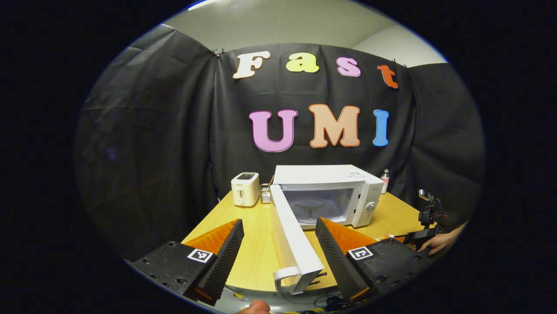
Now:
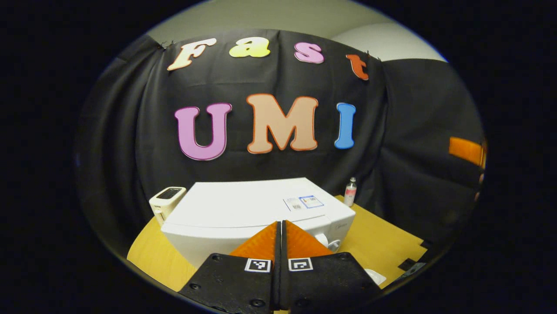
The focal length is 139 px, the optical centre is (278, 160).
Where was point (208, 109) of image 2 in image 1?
[279, 113]
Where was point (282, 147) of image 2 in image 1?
[334, 143]
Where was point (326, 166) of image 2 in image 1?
[366, 159]
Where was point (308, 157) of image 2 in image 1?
[353, 151]
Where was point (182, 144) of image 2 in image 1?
[256, 139]
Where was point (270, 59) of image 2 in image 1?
[320, 73]
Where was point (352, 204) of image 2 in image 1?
[385, 192]
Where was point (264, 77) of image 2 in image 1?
[318, 90]
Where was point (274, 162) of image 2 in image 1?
[328, 154]
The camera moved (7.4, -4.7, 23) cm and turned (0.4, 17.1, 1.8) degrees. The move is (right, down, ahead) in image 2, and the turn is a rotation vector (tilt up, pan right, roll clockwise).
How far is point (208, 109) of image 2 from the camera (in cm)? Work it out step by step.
In image 1: (279, 113)
Lens distortion: too large to triangulate
Depth by eye ~ 53.2 cm
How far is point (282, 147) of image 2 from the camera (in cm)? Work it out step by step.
In image 1: (334, 143)
Lens distortion: small
Without the rotation = (334, 143) rotated by (-0.4, -17.1, -1.8) degrees = (289, 144)
Parallax in x = 289 - 282 = 7 px, too small to triangulate
Depth by eye ~ 62.9 cm
